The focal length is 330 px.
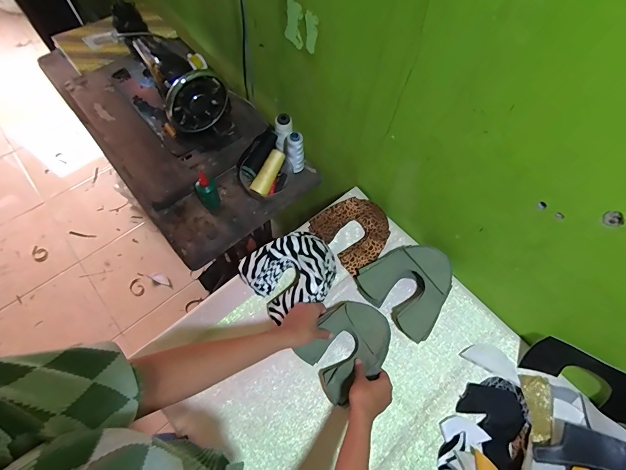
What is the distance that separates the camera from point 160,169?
781mm

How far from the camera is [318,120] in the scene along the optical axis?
0.815m

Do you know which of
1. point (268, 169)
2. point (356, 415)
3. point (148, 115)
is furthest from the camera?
point (148, 115)

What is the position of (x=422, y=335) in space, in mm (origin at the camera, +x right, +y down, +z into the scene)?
(210, 192, 639)

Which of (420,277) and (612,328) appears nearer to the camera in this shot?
(612,328)

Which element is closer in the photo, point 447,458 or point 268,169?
point 447,458

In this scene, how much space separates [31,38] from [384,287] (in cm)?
272.1

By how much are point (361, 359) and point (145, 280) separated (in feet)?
3.770

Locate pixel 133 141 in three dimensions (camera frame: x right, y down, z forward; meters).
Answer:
(-0.461, -0.240, 0.827)

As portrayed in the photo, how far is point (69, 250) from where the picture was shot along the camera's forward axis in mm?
1458

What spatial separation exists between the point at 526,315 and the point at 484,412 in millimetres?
193

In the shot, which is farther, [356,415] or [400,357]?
[400,357]

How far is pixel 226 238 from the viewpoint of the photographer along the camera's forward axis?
74.0cm

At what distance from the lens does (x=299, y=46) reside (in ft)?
2.179

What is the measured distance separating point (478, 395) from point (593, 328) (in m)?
0.221

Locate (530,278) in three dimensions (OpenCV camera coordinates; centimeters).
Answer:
(36.5, 7.2, 56.0)

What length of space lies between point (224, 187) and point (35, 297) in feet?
3.795

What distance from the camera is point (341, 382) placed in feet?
1.949

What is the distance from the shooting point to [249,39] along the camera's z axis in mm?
762

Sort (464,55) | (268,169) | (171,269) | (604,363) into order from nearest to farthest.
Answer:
(464,55) → (604,363) → (268,169) → (171,269)

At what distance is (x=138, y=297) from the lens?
4.569 feet

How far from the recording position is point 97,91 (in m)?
0.889

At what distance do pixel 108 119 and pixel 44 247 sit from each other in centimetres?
96.1
